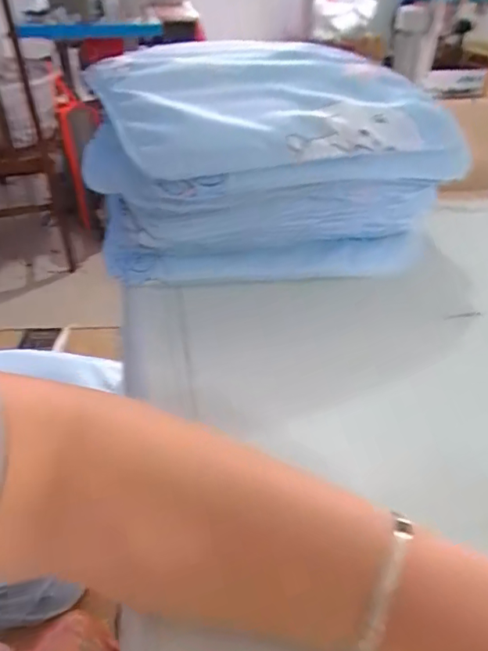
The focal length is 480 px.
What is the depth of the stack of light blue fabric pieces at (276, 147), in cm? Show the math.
Edge pixels: (82, 164), (469, 154)
Actual span ≈ 40.9 cm
Apparent span = √((469 - 82)² + (164 - 154)²) = 387 px
Distance from the camera = focal length · actual span / apparent span = 480 · 40.9 / 387 = 50.7 cm
